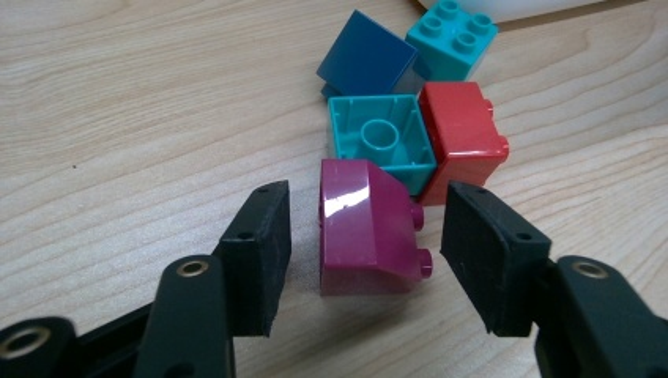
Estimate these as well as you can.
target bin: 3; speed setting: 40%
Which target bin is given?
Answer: Bin 3.
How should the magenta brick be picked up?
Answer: Grip its sides gently but firmly.
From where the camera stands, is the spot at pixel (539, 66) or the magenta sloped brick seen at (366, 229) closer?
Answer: magenta sloped brick seen at (366, 229)
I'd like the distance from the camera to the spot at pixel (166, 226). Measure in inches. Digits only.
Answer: 4.6
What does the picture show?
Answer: A black two-fingered gripper is positioned around a magenta toy brick, with teal, red and blue bricks nearby on a light wood-grain surface.
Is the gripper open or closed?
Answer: The gripper is open.
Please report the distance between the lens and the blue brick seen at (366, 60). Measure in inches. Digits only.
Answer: 5.1
